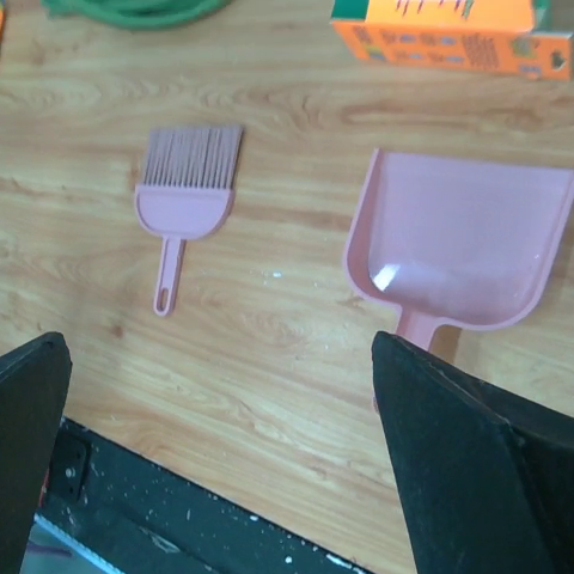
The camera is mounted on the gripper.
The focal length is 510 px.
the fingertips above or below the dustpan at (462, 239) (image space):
Below.
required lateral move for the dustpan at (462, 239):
Right.
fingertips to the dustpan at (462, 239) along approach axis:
7.5 in.
